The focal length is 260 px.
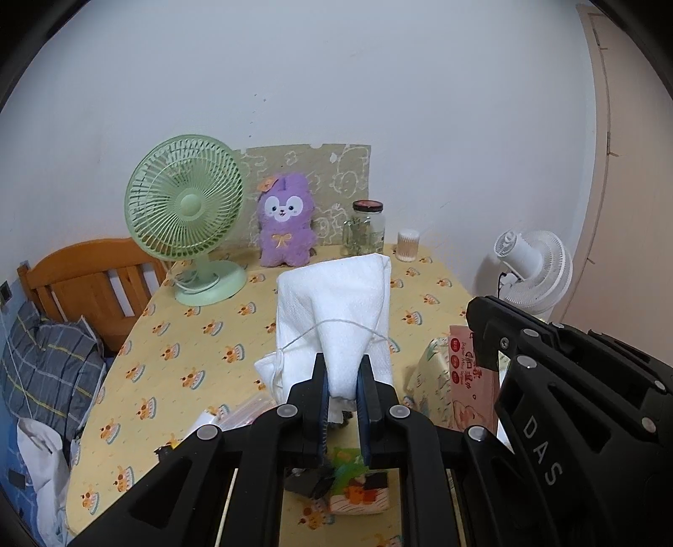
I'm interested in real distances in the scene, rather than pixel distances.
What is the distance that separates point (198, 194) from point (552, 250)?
909mm

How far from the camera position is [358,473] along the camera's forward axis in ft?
0.660

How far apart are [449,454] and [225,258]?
675 millimetres

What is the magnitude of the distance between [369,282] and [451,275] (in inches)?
20.19

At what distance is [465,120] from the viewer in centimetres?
55.3

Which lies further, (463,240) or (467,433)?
(463,240)

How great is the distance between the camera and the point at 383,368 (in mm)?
119

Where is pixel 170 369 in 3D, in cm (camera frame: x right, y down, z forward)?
(-25.8, 11.5, 32.5)

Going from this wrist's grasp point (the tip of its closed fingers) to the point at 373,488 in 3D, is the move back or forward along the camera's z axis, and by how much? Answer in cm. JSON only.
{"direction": "forward", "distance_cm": 5.9}

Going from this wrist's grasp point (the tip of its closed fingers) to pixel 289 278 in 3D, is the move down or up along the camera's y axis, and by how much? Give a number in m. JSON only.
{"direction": "up", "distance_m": 0.044}

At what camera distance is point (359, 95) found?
500 mm

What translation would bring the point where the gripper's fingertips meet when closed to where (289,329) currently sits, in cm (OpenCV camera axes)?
(-2.6, -1.6, 0.3)

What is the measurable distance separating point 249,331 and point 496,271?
882mm

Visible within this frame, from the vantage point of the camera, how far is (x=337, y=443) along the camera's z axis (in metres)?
0.254

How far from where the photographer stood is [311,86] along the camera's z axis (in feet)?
1.544

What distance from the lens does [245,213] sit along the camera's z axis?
62.5 centimetres

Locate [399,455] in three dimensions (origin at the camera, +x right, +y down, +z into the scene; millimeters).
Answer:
(18, 47, 65)

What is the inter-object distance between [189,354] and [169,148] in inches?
12.69

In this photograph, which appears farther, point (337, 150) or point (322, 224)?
point (322, 224)

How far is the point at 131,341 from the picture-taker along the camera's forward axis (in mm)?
363

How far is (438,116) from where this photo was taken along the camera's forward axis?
0.546 m

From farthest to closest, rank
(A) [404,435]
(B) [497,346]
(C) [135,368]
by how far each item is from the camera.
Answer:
1. (C) [135,368]
2. (B) [497,346]
3. (A) [404,435]

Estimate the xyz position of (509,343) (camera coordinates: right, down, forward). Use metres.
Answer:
(0.069, 0.020, 0.087)

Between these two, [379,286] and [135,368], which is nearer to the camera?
[379,286]

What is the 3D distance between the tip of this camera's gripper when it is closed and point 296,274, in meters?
0.053

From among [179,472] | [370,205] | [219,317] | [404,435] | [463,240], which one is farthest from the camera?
[463,240]

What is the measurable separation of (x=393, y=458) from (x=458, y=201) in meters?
0.787
